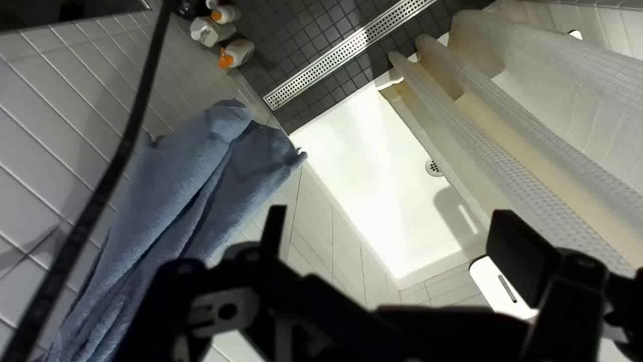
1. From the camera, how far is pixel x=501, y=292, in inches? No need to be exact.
49in
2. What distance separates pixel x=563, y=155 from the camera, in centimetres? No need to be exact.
49cm
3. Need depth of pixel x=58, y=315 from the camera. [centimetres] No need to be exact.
44cm
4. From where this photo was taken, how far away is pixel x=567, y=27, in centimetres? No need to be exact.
98cm
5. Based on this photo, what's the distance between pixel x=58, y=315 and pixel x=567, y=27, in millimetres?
1244mm
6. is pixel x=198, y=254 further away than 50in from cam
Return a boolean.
false
